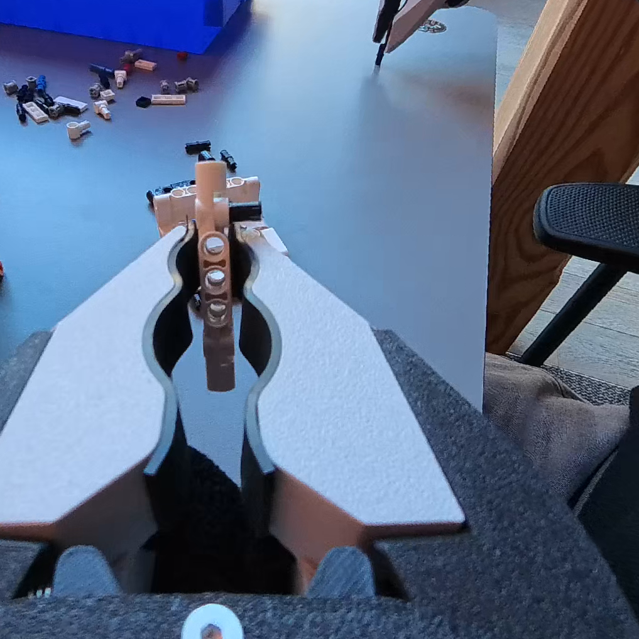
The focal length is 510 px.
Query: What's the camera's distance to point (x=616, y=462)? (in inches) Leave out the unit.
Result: 13.6
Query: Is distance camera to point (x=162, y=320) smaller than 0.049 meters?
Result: no
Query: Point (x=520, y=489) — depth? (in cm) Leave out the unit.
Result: 7.7
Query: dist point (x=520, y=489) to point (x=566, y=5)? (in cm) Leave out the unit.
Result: 77.9
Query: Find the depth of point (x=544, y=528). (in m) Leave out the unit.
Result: 0.073
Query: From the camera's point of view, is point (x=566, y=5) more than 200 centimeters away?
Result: no
